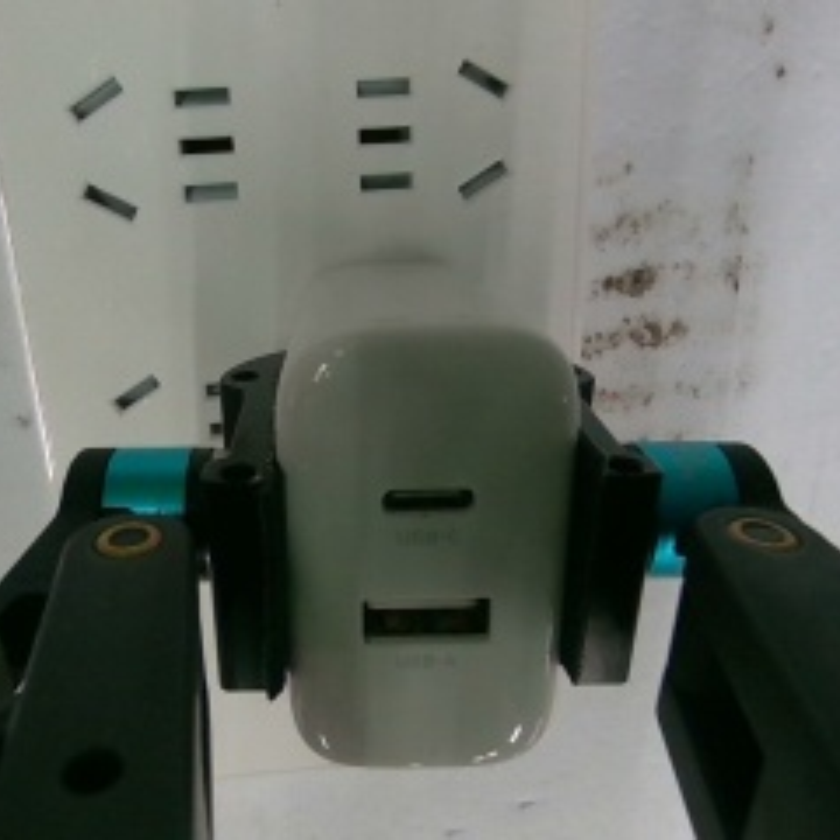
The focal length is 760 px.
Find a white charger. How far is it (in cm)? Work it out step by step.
Location: (425, 411)
Opposite edges: (288, 514), (565, 514)
Span in pixels = 565 - 288 = 277 px
Actual span ~ 3.0 cm
Distance from the camera = focal length * actual span / span in pixels = 760 * 3.0 / 277 = 8.2 cm
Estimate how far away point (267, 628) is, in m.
0.08
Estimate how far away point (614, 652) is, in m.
0.08
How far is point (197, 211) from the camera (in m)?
0.11
